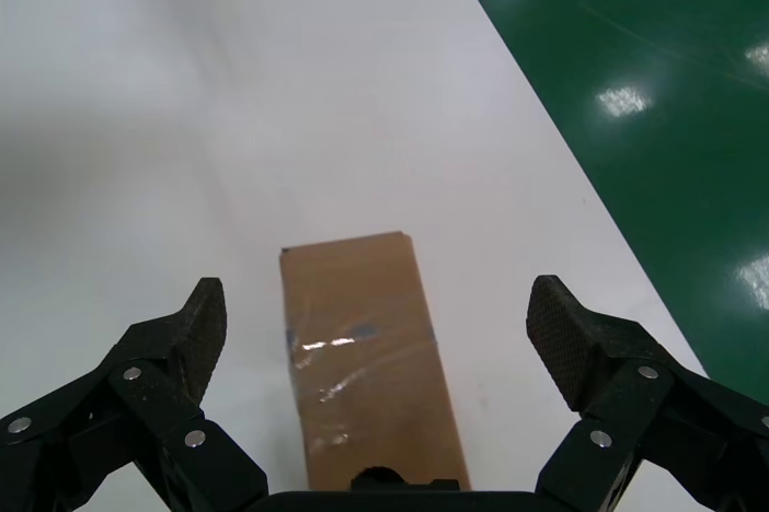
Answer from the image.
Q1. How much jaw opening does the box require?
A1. 0.051 m

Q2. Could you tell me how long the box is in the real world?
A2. 0.081 m

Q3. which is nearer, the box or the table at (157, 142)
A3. The box

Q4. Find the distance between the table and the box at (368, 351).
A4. 0.428 m

